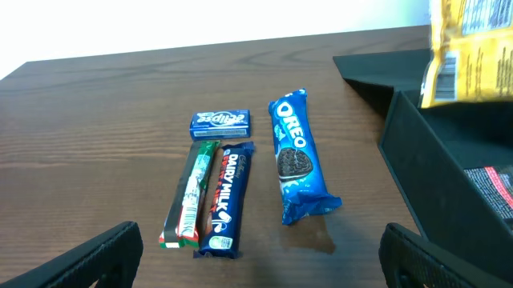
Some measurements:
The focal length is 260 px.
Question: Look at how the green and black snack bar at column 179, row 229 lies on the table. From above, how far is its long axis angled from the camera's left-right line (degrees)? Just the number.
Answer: 86

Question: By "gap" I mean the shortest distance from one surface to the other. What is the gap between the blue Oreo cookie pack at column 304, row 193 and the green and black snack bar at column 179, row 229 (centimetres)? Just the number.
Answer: 6.5

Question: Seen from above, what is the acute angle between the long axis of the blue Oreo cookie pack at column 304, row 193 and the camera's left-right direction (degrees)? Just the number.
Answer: 86

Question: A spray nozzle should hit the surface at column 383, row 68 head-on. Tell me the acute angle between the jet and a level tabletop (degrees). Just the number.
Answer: 88

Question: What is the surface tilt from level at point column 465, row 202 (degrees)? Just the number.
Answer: 90

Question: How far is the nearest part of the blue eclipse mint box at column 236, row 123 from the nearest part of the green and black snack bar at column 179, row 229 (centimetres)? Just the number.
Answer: 2.1

